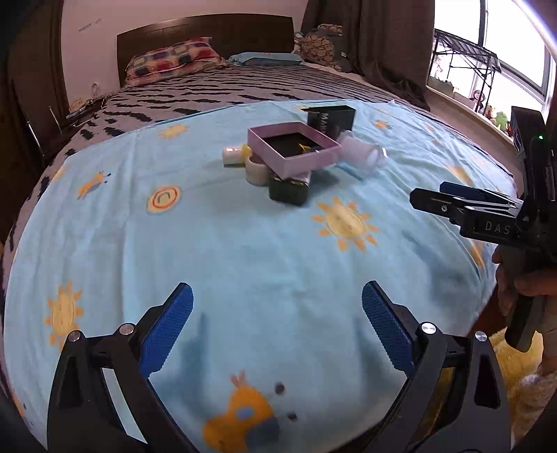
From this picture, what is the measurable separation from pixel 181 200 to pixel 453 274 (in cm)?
29.2

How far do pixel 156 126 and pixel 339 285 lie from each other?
1.505ft

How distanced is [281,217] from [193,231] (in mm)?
82

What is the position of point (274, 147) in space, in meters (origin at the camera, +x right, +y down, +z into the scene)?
(-0.004, -0.084, 0.225)

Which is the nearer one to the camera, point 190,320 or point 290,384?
point 290,384

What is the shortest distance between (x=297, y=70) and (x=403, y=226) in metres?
1.347

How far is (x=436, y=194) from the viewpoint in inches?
5.56

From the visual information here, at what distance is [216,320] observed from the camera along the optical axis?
12.9 centimetres

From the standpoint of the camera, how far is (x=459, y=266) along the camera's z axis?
161 mm

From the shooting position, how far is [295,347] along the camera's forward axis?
0.121 m

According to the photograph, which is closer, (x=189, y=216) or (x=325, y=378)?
(x=325, y=378)

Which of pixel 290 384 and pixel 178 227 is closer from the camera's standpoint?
pixel 290 384

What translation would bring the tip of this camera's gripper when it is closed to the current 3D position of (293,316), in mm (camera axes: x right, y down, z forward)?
(10, 27, 5)

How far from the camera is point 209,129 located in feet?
1.135

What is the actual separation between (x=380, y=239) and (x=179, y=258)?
0.178 meters

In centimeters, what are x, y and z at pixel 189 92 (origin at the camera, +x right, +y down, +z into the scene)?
(-32.5, -47.8, 62.4)

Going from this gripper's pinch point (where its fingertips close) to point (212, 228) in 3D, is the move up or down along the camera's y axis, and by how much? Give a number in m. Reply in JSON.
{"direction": "up", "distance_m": 0.032}

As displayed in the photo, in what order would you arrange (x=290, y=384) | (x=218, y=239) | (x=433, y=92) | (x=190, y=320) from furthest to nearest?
(x=433, y=92) > (x=218, y=239) > (x=190, y=320) > (x=290, y=384)

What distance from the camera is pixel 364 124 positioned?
40.2 centimetres

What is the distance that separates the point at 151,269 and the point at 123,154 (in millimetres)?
270

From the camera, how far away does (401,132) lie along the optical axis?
39.4 cm

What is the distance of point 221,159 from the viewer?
0.270 m

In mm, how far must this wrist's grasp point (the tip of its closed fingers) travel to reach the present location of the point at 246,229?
70

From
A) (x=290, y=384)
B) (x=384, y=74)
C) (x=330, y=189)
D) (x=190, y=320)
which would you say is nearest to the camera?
(x=290, y=384)

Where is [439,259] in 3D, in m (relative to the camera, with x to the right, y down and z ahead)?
(0.160, 0.035, 0.168)

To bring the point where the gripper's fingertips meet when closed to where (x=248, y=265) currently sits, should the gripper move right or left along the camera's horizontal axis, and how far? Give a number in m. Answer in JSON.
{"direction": "left", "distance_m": 0.023}

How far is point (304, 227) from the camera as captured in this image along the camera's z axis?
19.2 centimetres
